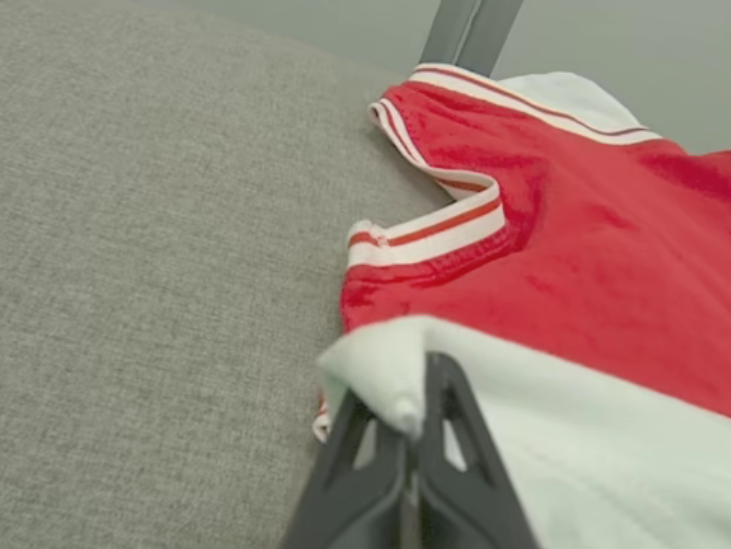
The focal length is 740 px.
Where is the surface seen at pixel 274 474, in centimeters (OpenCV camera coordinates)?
(-2.3, 5.0, 18.3)

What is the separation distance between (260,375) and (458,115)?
19.1cm

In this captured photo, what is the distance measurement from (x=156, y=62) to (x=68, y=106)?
0.062 metres

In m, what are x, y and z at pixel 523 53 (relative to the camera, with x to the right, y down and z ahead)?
(0.160, -0.221, 0.751)

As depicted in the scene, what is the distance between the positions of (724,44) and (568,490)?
75.5 centimetres

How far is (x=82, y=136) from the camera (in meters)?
0.269

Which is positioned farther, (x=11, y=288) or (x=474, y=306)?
(x=474, y=306)

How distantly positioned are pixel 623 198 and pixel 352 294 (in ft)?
0.485

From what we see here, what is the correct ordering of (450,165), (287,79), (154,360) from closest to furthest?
(154,360), (450,165), (287,79)

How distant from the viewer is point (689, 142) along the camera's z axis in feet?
2.634

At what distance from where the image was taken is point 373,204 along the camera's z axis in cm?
29.0

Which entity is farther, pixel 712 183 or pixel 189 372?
pixel 712 183

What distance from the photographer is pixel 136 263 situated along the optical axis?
0.226 m

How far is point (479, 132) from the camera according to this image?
13.45 inches

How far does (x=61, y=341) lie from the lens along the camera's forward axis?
0.196m

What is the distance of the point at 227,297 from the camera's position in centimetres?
22.6

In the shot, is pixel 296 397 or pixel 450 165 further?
pixel 450 165

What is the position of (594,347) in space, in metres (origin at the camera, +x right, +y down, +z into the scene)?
(0.074, 0.023, 0.232)

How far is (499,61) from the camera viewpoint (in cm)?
75.6

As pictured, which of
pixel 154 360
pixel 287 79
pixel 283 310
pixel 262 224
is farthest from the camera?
pixel 287 79

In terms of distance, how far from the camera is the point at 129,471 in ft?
0.569

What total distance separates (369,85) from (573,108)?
10.9cm
